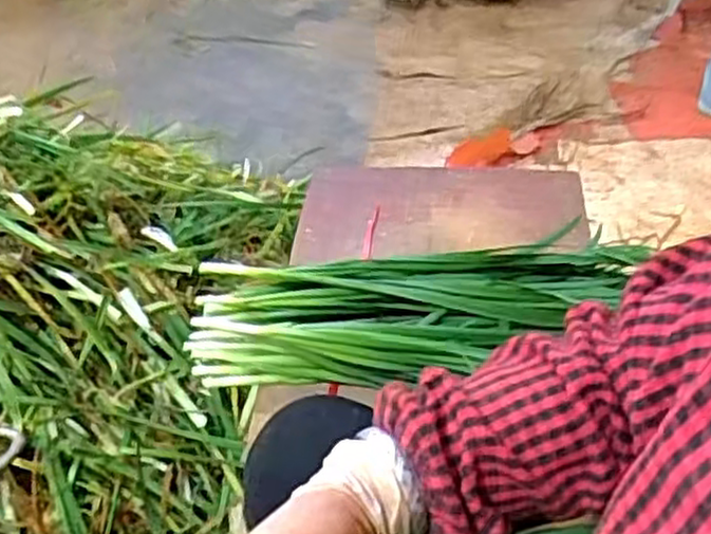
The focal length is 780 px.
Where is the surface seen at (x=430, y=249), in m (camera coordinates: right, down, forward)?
(0.086, -0.020, 0.890)

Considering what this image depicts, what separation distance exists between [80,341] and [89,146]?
0.258m

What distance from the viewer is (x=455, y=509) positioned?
1.220ft

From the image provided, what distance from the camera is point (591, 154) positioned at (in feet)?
5.516

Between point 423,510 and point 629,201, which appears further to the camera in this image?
point 629,201

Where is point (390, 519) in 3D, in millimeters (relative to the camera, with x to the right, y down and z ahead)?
(17, 124, 379)

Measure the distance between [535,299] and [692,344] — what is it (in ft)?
1.484

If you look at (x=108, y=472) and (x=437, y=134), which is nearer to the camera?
(x=108, y=472)

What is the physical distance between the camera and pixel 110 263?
3.100 feet

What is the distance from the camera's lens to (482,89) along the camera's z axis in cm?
206.3

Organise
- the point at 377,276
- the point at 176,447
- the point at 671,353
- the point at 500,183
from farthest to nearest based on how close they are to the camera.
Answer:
1. the point at 500,183
2. the point at 176,447
3. the point at 377,276
4. the point at 671,353

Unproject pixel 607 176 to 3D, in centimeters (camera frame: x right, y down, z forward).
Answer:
(52.7, -19.0, 160.9)

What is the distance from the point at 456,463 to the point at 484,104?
1688 mm

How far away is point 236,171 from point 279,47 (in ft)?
3.061

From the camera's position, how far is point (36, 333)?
88.2 centimetres

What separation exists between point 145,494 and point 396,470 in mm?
547

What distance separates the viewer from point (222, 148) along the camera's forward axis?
1763 millimetres

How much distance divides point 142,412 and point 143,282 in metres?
0.161

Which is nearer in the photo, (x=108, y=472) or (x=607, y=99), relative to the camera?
(x=108, y=472)

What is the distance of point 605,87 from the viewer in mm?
1928

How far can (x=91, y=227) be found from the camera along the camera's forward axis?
3.197 ft

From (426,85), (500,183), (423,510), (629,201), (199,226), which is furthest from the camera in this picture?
(426,85)

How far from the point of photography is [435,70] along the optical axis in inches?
85.11
